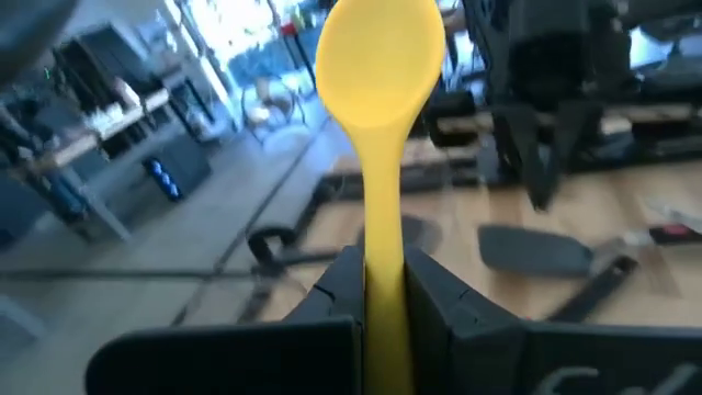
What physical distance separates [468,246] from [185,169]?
130.95 inches

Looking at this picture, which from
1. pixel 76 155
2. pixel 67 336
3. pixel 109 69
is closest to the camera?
pixel 67 336

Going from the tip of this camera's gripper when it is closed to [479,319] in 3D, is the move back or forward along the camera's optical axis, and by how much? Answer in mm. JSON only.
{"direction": "back", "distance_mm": 47}

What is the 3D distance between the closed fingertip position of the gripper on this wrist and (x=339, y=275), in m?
0.03

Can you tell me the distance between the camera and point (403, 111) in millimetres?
101

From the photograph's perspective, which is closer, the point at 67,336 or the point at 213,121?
the point at 67,336

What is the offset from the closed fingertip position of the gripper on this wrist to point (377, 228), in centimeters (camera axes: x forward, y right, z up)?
(-1.7, -0.4, 1.2)

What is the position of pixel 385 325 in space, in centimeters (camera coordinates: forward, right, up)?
(8.5, 0.8, -3.0)

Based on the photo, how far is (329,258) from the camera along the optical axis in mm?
451

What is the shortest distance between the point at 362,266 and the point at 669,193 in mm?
505

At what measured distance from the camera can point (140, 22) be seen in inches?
147.78

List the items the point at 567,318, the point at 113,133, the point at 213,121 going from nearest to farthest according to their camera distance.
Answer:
1. the point at 567,318
2. the point at 113,133
3. the point at 213,121

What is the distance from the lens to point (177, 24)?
4087 millimetres

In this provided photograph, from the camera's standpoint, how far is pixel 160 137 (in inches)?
133.41

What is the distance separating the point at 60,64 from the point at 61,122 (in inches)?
25.96

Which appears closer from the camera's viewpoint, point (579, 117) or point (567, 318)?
point (579, 117)

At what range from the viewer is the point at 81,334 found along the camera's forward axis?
84.52 inches

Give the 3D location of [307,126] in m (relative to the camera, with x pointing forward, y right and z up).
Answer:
(3.682, -0.473, 0.769)

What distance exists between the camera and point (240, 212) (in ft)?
8.87

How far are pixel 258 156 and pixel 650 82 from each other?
3.50m

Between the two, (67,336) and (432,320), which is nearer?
(432,320)

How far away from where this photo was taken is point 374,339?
84 millimetres

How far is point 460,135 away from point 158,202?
3.71 m

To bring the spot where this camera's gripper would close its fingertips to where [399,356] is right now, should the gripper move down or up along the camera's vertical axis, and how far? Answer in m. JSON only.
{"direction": "down", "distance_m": 0.017}

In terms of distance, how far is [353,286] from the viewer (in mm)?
76

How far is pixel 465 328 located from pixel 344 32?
8.9cm

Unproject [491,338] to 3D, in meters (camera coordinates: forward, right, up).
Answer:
(0.053, 0.021, -0.021)
